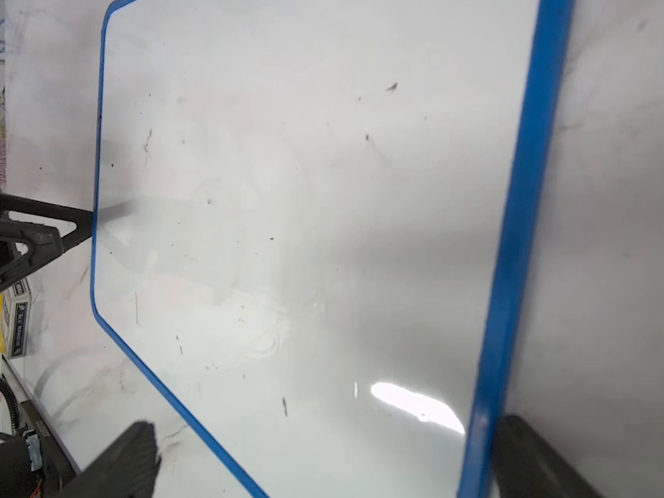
Operator: How much distance lies between the point at <11, 383> and the point at <560, 207>, point to point? Answer in cm. Number only.
Robot: 70
Operator: the point at <226, 25> vs the point at <464, 489>, which is further away
Robot: point at <226, 25>
Operator: How far does the point at <222, 232> lie from the point of view of this shot? Answer in cm. Number only.
Robot: 18
